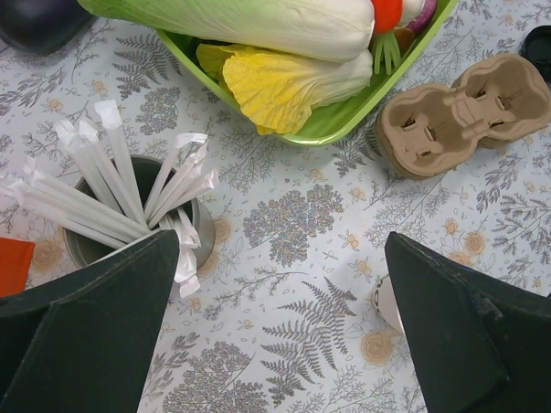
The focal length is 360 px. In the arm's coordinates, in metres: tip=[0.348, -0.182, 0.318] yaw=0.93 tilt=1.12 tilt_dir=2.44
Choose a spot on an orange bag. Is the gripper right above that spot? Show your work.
Orange bag: pixel (15, 252)
Going straight down, the gripper lands at: (257, 268)
Gap right in the picture: about -0.263 m
Gap up in the picture: about 0.012 m
Picture right, in the arm's axes = (cos(yaw), sin(yaw)) = (cos(0.93), sin(0.93)) = (0.598, 0.802)
Picture up, in the arm's axes = (-sin(yaw), cos(yaw)) = (-0.802, 0.598)
Move = gap right * picture right + gap up * picture up = -0.263 * (0.598, 0.802) + 0.012 * (-0.802, 0.598) = (-0.167, -0.204) m
New position = tip + move = (0.348, -0.182) + (-0.167, -0.204) = (0.181, -0.386) m
Distance to move = sqrt((-0.167)^2 + (-0.204)^2) = 0.264 m
Lined up (within 0.02 m)? 0.264 >= 0.02, so no
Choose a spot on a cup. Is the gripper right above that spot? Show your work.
Cup: pixel (84, 250)
Going straight down, the gripper lands at: (257, 268)
Gap right in the picture: about -0.145 m
Gap up in the picture: about 0.007 m
Picture right, in the arm's axes = (cos(yaw), sin(yaw)) = (cos(0.93), sin(0.93)) = (0.598, 0.802)
Picture up, in the arm's axes = (-sin(yaw), cos(yaw)) = (-0.802, 0.598)
Move = gap right * picture right + gap up * picture up = -0.145 * (0.598, 0.802) + 0.007 * (-0.802, 0.598) = (-0.092, -0.112) m
New position = tip + move = (0.348, -0.182) + (-0.092, -0.112) = (0.256, -0.294) m
Distance to move = sqrt((-0.092)^2 + (-0.112)^2) = 0.145 m
Lined up (within 0.02 m)? 0.145 >= 0.02, so no
